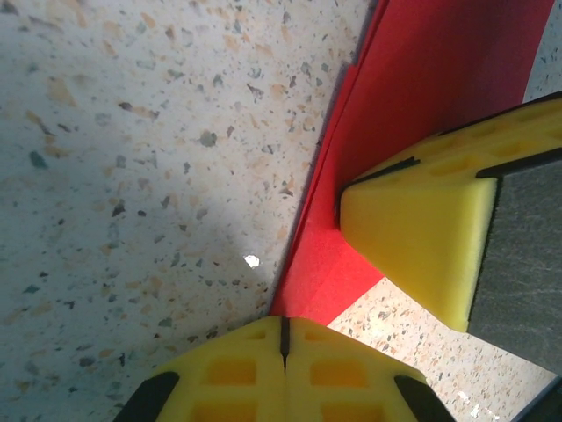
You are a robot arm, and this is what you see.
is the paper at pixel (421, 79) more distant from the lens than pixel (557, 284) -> yep
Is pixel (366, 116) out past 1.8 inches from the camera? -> yep
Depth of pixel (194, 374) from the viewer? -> 0.063 meters.
